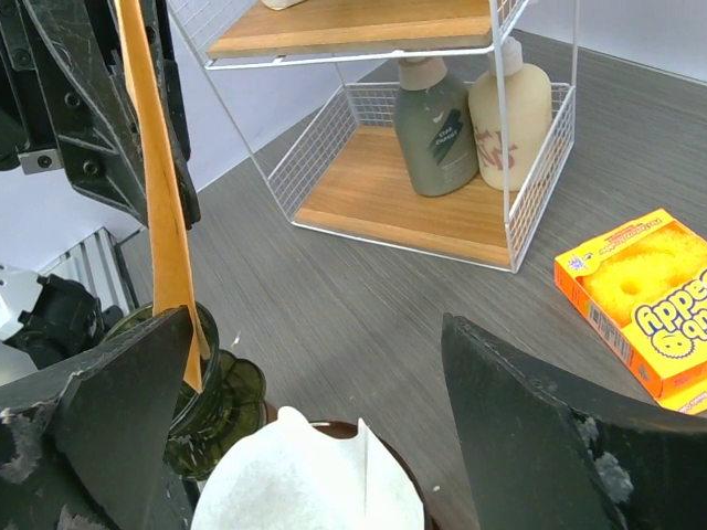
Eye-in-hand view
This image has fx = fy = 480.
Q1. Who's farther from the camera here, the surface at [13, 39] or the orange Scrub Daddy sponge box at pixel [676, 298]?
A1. the orange Scrub Daddy sponge box at pixel [676, 298]

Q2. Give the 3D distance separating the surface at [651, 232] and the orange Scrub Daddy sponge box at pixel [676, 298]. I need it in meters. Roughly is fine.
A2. ~0.07 m

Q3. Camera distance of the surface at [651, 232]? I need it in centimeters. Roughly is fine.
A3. ~43 cm

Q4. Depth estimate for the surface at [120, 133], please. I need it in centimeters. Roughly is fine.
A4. ~17 cm

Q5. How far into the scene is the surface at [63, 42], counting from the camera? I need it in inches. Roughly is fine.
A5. ~7 in

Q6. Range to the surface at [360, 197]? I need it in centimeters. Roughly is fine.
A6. ~62 cm

